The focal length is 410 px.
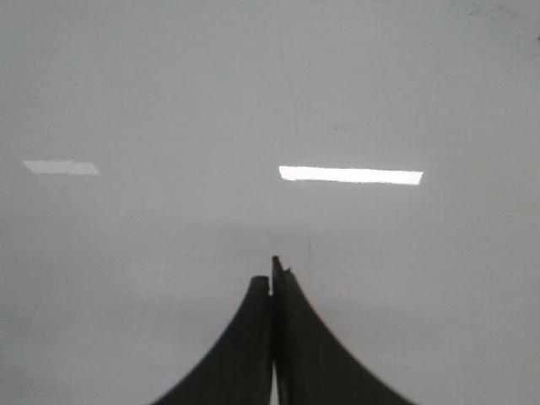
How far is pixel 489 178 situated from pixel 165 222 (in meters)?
0.242

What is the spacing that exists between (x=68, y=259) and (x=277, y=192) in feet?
0.569

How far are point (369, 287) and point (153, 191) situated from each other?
18.1 centimetres

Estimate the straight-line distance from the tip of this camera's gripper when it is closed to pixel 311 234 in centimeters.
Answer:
19.7

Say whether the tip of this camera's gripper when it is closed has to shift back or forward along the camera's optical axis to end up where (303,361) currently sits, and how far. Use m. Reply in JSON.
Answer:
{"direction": "back", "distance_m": 0.044}

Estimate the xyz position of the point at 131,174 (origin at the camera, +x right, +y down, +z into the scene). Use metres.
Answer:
(-0.109, -0.015, 0.334)

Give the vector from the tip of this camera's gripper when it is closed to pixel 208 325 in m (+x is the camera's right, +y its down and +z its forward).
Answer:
(-0.046, 0.067, 0.194)

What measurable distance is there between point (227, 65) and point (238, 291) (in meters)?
0.176

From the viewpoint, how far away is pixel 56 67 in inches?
13.69

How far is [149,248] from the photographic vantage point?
323mm

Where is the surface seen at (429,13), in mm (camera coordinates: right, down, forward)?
(125, -139, 323)

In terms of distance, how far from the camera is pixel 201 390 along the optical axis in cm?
6.5

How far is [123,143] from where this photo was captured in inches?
13.26

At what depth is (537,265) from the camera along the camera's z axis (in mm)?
283

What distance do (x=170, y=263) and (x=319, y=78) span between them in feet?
0.602

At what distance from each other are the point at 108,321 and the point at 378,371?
0.665 ft

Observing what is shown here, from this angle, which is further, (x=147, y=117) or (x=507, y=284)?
(x=147, y=117)

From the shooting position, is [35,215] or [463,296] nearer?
[463,296]

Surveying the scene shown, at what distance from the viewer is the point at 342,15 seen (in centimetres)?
32.9

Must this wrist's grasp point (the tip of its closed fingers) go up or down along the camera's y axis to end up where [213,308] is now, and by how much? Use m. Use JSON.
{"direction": "down", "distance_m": 0.054}

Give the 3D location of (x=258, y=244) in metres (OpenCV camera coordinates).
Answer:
(-0.007, 0.039, 0.313)

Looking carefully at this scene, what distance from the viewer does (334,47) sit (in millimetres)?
326

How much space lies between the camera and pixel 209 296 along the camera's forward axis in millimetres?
312

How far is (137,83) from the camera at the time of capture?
337 millimetres

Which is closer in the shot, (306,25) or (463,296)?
(463,296)
